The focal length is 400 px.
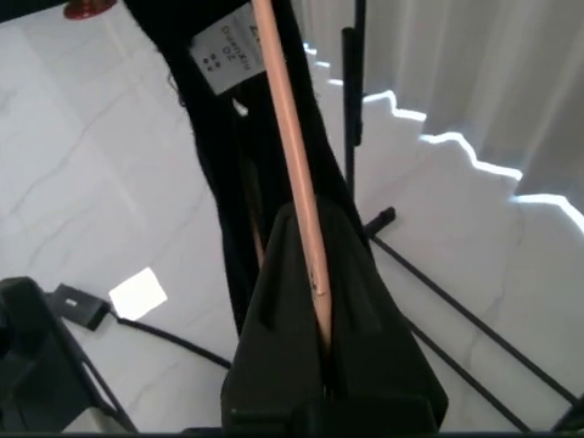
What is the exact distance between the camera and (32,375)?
398mm

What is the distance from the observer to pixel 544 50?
1.06 meters

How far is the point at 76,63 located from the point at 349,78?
6.667 feet

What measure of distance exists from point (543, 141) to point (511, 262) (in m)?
0.37

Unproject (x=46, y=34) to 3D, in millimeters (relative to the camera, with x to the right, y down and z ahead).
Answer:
(-1601, -1205, 2466)

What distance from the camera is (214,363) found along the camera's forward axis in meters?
1.14

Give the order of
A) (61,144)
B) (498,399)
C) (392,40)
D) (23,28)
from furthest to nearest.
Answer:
1. (23,28)
2. (61,144)
3. (392,40)
4. (498,399)

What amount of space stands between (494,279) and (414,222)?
0.29m

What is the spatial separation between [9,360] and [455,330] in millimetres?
1054

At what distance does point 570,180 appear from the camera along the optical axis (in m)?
1.24

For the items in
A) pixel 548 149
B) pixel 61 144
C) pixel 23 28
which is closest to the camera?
pixel 548 149

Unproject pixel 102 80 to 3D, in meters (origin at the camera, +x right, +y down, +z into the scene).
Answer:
(-1.009, -0.737, 2.040)

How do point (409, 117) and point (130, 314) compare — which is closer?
point (130, 314)

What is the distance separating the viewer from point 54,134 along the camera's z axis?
186.7cm

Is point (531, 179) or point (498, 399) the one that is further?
point (531, 179)

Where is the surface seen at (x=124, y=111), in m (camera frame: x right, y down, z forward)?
(-0.810, -0.522, 1.862)

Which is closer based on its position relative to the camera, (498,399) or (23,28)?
(498,399)

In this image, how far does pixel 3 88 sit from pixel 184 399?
86.55 inches

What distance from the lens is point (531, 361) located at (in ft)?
3.43

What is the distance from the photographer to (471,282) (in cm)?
119.1

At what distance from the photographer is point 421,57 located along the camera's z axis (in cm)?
140.4

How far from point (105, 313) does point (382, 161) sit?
1.12 meters

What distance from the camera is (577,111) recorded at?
1081mm
